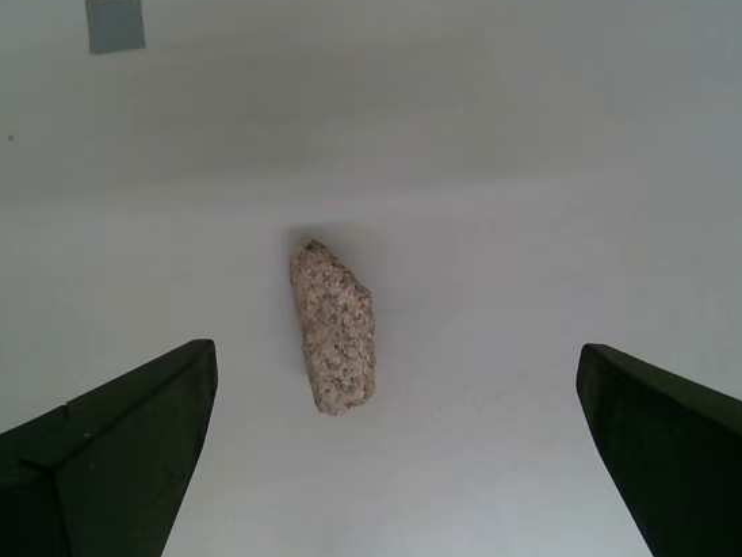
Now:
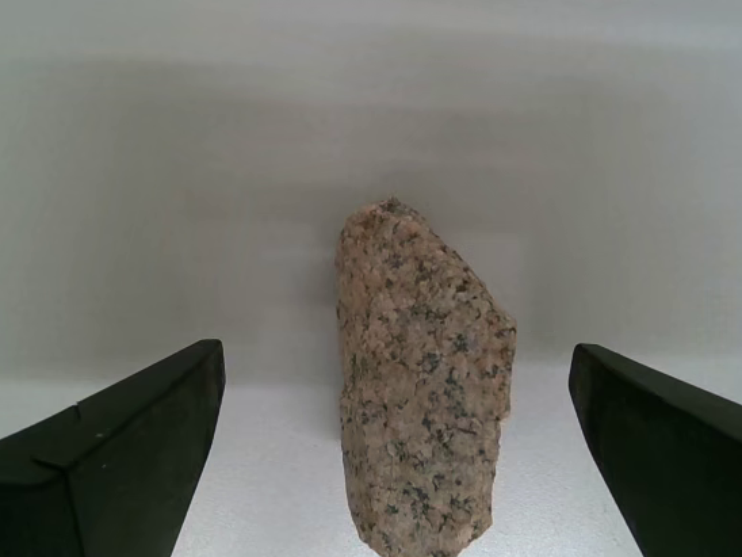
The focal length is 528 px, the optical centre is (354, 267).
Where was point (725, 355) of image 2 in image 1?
[526, 287]
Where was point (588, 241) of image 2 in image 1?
[431, 236]
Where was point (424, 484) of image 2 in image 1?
[339, 375]
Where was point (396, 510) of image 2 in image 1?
[329, 390]
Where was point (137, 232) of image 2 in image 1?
[180, 276]
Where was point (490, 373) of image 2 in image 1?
[358, 317]
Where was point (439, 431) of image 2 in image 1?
[341, 349]
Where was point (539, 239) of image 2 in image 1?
[402, 240]
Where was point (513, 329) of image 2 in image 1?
[365, 290]
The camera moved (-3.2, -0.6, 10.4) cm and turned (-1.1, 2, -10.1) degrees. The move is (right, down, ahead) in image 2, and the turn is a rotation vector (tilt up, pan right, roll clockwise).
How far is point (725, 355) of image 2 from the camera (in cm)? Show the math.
Match in image 1: (526, 287)
Lens distortion: small
With the camera's turn undone = (526, 287) rotated by (1.1, -2, 10.1) degrees = (501, 305)
Disparity in x = 501 - 725 = -224 px
Pixels from centre = 501 - 354 = 147 px
Depth = (focal length * move right - pixels from centre * move ahead) / disparity = (528 * (-3.2) - 147 * 10.4) / (-224) = (-1689.6 - 1528.8) / (-224) = -3218.4 / (-224) = 14.4 cm
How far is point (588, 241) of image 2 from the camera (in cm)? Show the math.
Match in image 1: (431, 236)
Lens distortion: small
With the camera's turn undone = (431, 236) rotated by (1.1, -2, 10.1) degrees = (418, 238)
Disparity in x = 418 - 588 = -170 px
Pixels from centre = 418 - 354 = 64 px
Depth = (focal length * move right - pixels from centre * move ahead) / disparity = (528 * (-3.2) - 64 * 10.4) / (-170) = (-1689.6 - 665.6) / (-170) = -2355.2 / (-170) = 13.9 cm
